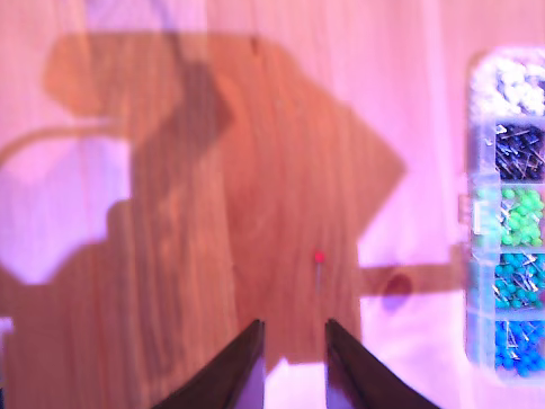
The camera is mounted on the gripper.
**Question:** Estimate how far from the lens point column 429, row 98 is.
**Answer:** 206 millimetres

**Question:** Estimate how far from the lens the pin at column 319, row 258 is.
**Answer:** 197 millimetres

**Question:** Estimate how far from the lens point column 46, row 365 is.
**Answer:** 187 millimetres

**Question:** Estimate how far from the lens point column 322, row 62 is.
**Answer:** 202 millimetres

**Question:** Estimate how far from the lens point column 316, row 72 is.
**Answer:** 202 millimetres

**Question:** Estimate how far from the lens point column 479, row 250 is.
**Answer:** 193 millimetres

